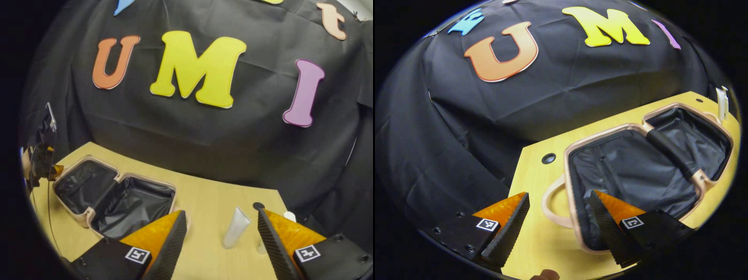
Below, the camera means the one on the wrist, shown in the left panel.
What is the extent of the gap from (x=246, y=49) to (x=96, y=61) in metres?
0.749

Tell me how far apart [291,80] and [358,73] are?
43.8 cm

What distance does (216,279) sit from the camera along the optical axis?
31.7cm

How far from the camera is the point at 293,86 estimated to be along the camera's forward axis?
0.601 metres

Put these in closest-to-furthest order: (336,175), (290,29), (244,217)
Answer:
(244,217), (290,29), (336,175)

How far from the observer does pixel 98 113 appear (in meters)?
0.854

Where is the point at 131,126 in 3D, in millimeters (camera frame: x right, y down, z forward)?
(-275, -80, 831)

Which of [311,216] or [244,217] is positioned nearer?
[244,217]

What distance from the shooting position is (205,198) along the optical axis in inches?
26.56

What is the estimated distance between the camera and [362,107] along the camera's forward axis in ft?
1.889

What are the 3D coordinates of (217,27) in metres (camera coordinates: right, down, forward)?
(0.101, -0.542, 0.593)

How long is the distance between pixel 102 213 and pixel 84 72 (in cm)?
82.4

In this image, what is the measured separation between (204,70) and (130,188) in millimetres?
601

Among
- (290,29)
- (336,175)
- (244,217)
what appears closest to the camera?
(244,217)

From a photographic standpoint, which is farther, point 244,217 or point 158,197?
point 158,197

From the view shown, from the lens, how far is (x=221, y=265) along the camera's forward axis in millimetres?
364

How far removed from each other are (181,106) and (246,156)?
0.389 m

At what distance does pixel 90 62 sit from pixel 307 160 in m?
1.289

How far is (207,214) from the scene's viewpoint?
58.2cm

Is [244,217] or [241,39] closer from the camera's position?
[244,217]

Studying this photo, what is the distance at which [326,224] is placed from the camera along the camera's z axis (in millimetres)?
694

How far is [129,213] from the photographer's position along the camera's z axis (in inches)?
19.77

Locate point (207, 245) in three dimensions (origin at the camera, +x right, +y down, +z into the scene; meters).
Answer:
(0.048, 0.361, 0.440)
